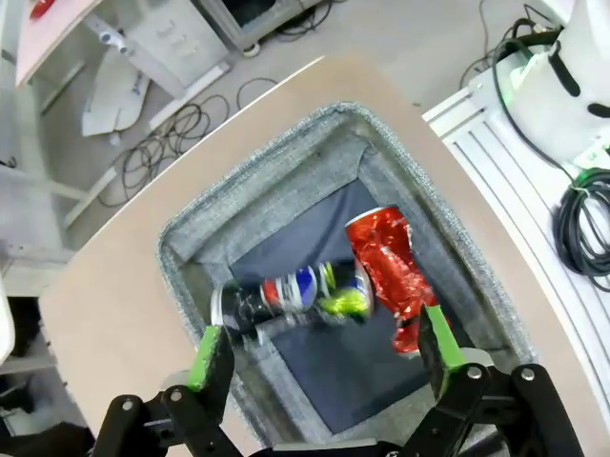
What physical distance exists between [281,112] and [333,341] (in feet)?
0.808

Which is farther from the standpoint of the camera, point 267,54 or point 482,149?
point 267,54

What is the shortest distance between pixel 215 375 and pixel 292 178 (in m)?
0.228

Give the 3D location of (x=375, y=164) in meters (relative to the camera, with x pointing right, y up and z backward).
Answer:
(0.067, 0.067, -0.324)

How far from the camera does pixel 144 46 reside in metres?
1.138

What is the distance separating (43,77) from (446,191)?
8.984 feet

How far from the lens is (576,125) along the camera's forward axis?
0.303m

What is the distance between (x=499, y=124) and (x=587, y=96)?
0.578 feet

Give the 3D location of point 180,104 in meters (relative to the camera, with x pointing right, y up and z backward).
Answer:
(-0.558, 0.581, -1.410)

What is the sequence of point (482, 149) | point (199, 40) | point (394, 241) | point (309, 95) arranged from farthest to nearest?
point (199, 40) > point (482, 149) > point (309, 95) > point (394, 241)

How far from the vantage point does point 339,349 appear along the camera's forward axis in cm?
31.3

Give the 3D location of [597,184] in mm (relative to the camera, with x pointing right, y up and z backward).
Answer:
(423, 72, -370)

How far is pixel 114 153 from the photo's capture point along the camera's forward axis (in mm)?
1502

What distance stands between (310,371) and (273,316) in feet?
0.284

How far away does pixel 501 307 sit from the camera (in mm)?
219

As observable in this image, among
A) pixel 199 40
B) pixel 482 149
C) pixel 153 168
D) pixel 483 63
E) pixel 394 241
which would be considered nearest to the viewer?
pixel 394 241

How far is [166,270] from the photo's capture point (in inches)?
11.17

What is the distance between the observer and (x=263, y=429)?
0.254 metres

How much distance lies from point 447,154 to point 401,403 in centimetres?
24.6

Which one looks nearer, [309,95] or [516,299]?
[516,299]

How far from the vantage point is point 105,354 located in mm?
385

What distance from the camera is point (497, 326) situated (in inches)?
10.72

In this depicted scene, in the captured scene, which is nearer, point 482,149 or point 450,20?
point 482,149
